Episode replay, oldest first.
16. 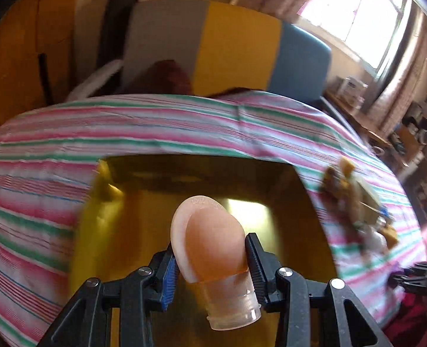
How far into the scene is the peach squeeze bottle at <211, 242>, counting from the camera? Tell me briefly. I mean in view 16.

Maybe 9.9 cm.

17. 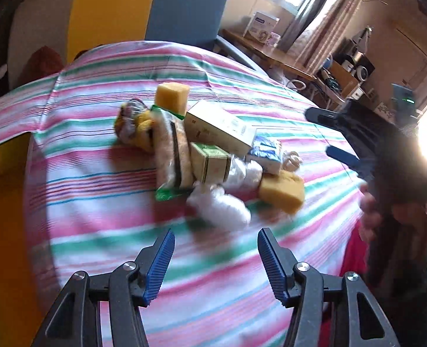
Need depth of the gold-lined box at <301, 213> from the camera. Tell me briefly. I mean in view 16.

Looks like 22.3 cm.

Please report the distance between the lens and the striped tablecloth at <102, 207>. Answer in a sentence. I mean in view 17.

It's roughly 16.5 cm from the lens.

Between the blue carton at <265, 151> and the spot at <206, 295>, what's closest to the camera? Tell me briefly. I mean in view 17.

Should be the spot at <206, 295>.

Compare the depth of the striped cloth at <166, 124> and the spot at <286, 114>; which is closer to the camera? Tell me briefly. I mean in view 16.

Should be the striped cloth at <166, 124>.

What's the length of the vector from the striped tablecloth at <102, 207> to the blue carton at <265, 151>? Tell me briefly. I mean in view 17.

Roughly 21.9 cm in a straight line.

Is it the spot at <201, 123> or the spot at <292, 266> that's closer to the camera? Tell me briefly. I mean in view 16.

Closer: the spot at <292, 266>

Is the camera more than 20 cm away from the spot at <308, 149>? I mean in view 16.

yep

